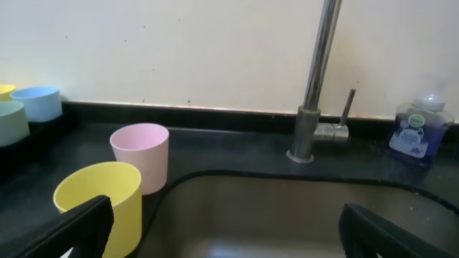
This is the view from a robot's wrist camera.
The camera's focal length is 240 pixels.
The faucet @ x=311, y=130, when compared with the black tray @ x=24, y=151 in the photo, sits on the right.
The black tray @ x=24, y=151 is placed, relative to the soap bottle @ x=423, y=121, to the left in this shot.
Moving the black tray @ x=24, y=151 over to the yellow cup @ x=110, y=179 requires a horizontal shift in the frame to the right.
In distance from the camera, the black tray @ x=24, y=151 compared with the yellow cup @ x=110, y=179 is farther.
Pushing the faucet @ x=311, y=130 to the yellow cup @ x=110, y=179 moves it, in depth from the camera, closer
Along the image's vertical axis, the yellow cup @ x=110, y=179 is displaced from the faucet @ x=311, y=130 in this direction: down.
